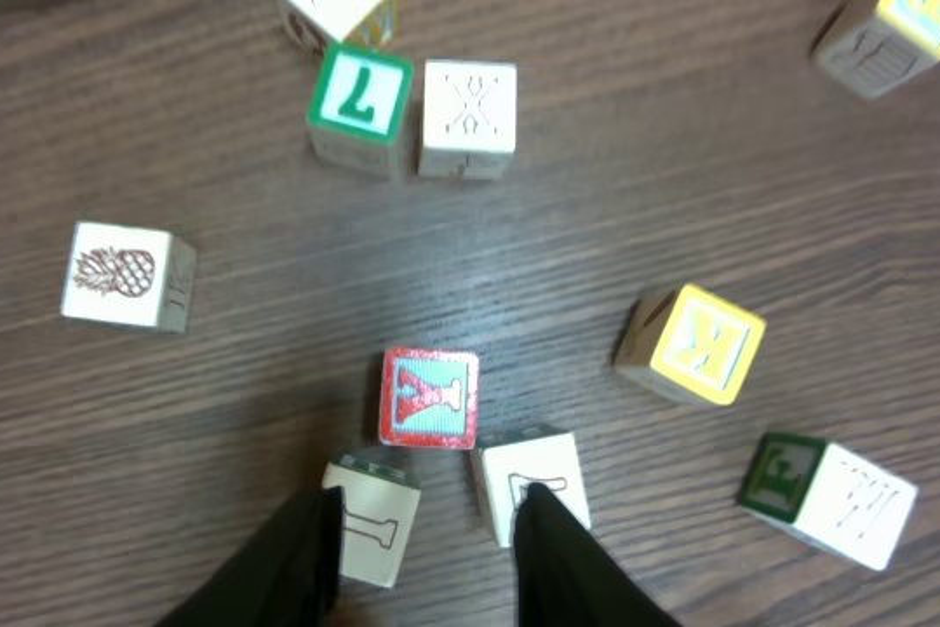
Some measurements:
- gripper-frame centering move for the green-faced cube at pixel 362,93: 1.5 centimetres to the left / 5.6 centimetres up
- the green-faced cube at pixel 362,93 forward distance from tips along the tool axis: 12.5 centimetres
